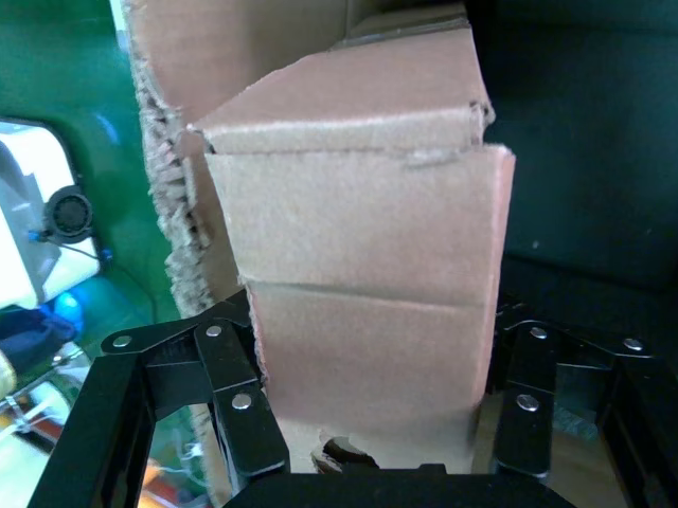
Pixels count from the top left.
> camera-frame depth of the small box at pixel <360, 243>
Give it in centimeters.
9.8 centimeters
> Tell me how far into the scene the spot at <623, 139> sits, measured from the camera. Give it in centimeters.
29.8 centimeters
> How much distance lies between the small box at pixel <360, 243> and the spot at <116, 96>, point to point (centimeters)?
167.6 centimeters
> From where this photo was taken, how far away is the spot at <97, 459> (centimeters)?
8.2 centimeters
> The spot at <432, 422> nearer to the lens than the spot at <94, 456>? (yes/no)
no
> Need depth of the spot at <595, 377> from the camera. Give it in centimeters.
11.6 centimeters
